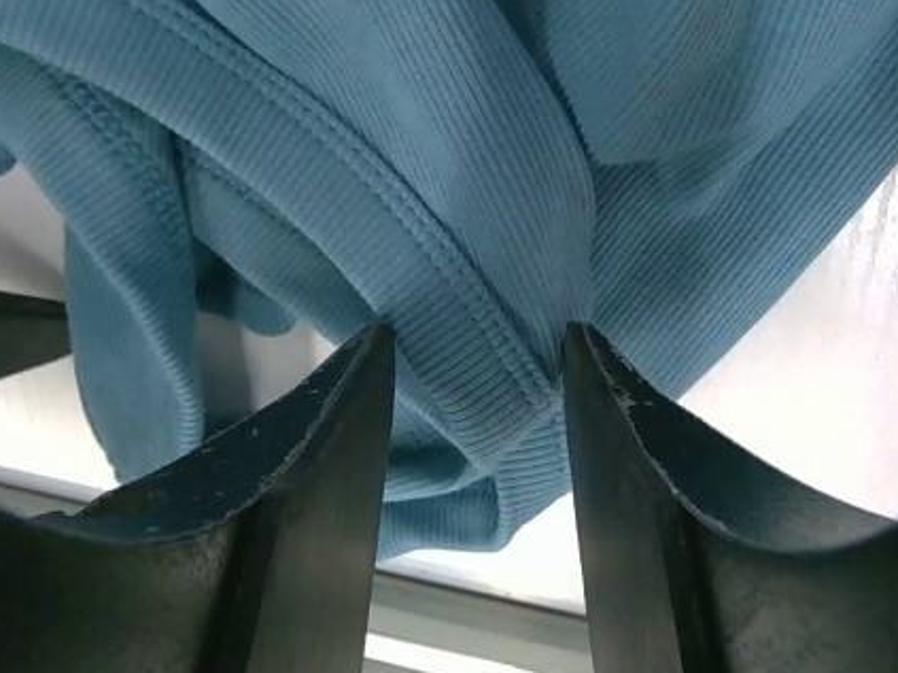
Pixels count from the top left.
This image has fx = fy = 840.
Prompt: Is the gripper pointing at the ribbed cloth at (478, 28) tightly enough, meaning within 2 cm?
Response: No

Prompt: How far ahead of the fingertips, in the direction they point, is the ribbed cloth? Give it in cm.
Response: 2.9 cm along the approach axis.

